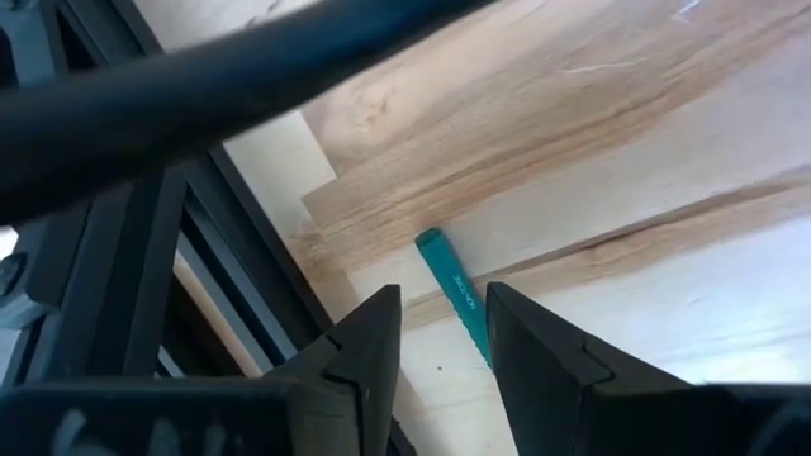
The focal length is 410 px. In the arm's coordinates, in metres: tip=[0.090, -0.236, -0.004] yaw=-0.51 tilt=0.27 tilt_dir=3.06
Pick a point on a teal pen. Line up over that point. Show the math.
Teal pen: pixel (446, 279)
Where the gripper would land: (450, 290)
Gap right in the image ≈ -0.001 m
Gap up in the image ≈ 0.004 m
Image right, in the arm's axes = (cos(yaw), sin(yaw)) = (cos(-0.51), sin(-0.51)) = (0.873, -0.488)
Image up, in the arm's axes = (-sin(yaw), cos(yaw)) = (0.488, 0.873)
Move = gap right × image right + gap up × image up = -0.001 × (0.873, -0.488) + 0.004 × (0.488, 0.873) = (0.001, 0.004) m
Target = tip + move = (0.090, -0.236) + (0.001, 0.004) = (0.091, -0.232) m
Distance to move = √(0.001² + 0.004²) = 0.004 m
Lined up already (within 0.02 m)? 0.004 < 0.02, so yes
